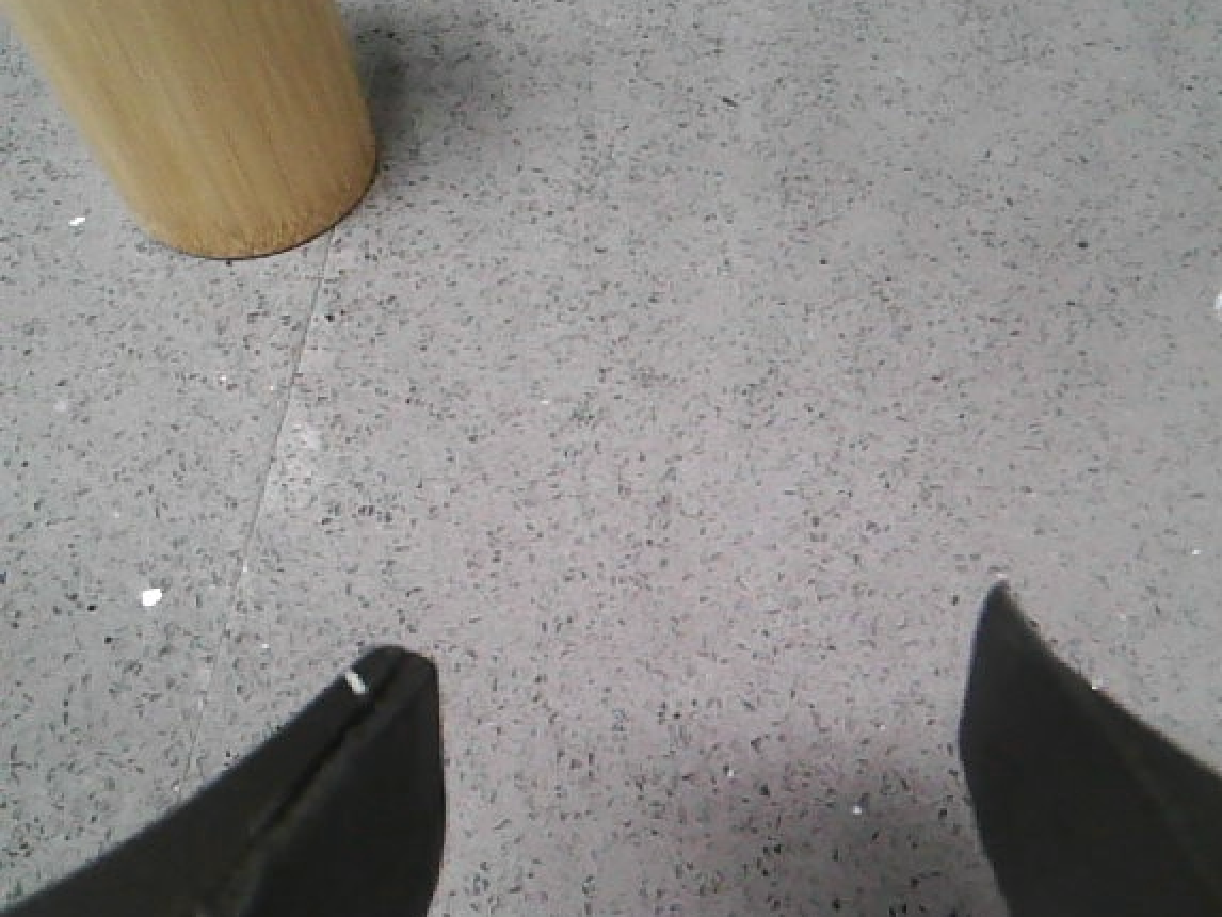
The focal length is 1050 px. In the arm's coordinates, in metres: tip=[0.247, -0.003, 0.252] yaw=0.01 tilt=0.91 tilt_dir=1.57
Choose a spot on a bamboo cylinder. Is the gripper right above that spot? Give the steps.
Bamboo cylinder: at (197, 56)
Where the gripper would land: (700, 903)
Offset right in the image ≈ -0.120 m
Offset up in the image ≈ 0.183 m
Image right, in the arm's axes = (cos(yaw), sin(yaw)) = (cos(0.01), sin(0.01)) = (1.000, 0.010)
Image up, in the arm's axes = (-sin(yaw), cos(yaw)) = (-0.010, 1.000)
Move = offset right · image right + offset up · image up = -0.120 · (1.000, 0.010) + 0.183 · (-0.010, 1.000) = (-0.122, 0.182) m
New position = tip + move = (0.247, -0.003) + (-0.122, 0.182) = (0.125, 0.179) m
Distance to move = √((-0.122)² + 0.182²) = 0.219 m
Lined up (within 0.02 m)? 0.219 ≥ 0.02, so no
